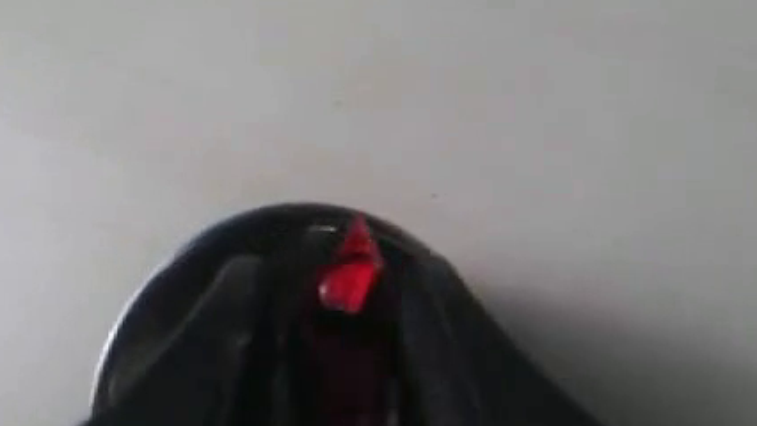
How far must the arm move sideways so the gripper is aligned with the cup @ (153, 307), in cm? left: 3.0cm
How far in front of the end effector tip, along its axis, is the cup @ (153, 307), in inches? 0.7in
